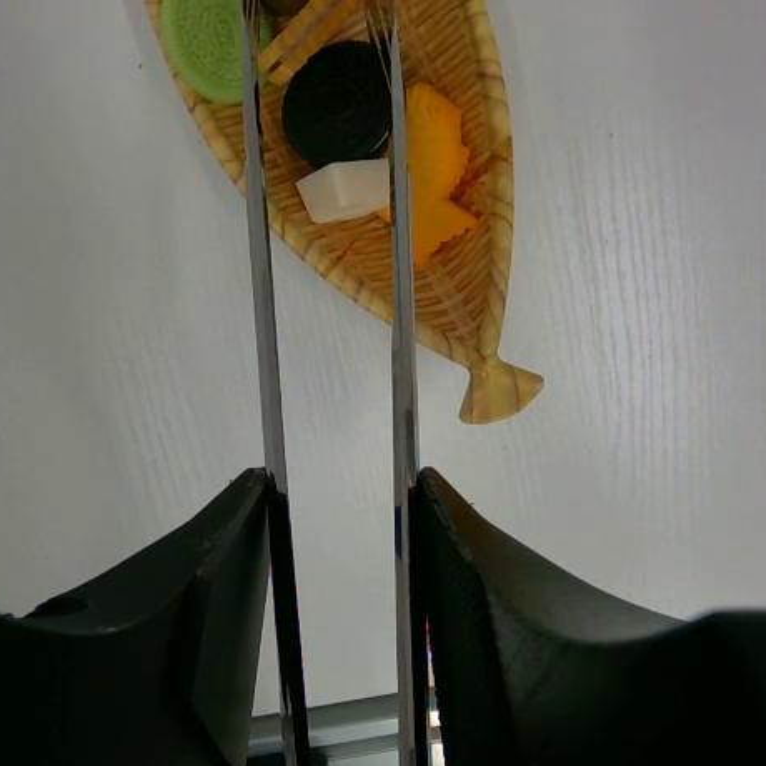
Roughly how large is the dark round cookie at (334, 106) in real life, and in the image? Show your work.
Actual size ≈ 3.9 cm
Edges: (324, 48), (345, 160)
Size in the image = √((345 − 324)² + (160 − 48)²) = 114 px
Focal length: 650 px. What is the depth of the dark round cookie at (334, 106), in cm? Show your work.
Depth = focal length × actual size ÷ size in the image = 650 × 3.9 ÷ 114 = 22.2 cm
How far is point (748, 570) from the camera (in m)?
0.30
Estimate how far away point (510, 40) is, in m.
0.25
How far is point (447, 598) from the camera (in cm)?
10.0
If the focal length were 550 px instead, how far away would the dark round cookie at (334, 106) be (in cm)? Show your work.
Depth = focal length × actual size ÷ size in the image = 550 × 3.9 ÷ 114 = 18.8 cm
